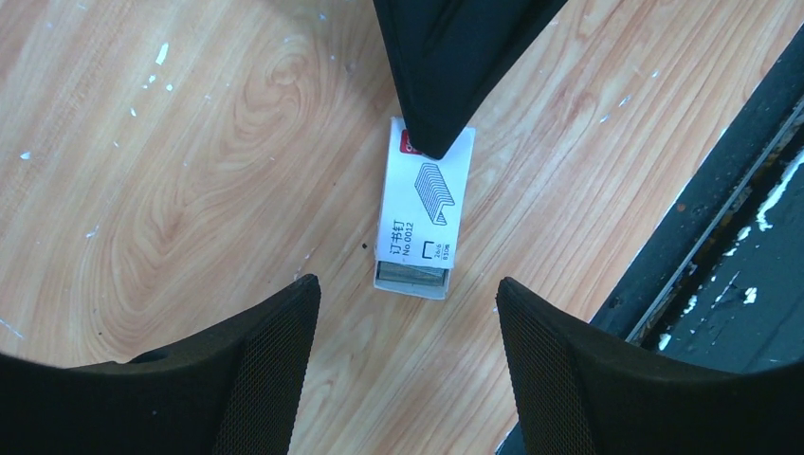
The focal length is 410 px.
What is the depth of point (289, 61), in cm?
16.5
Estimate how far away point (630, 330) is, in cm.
18.3
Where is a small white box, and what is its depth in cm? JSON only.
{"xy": [426, 182], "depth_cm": 15.4}
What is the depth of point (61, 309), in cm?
17.2
